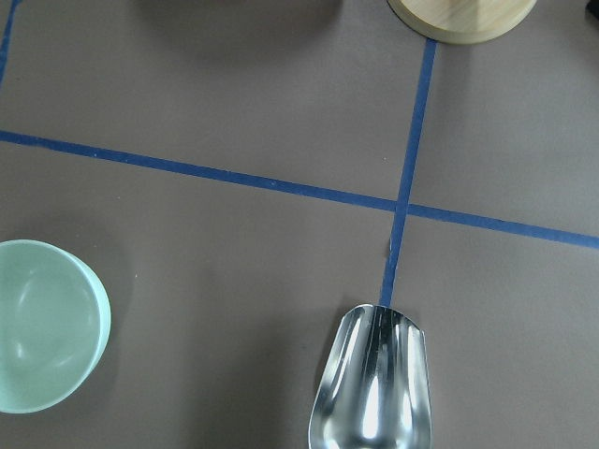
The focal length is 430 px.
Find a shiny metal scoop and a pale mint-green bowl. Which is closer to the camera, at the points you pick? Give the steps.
Shiny metal scoop: pixel (372, 402), depth ≈ 35.3 cm
Pale mint-green bowl: pixel (54, 308), depth ≈ 39.7 cm
Depths: 35.3 < 39.7
Closer to the camera: shiny metal scoop
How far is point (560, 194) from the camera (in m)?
0.388
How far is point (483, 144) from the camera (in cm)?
39.4
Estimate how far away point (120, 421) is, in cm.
38.9
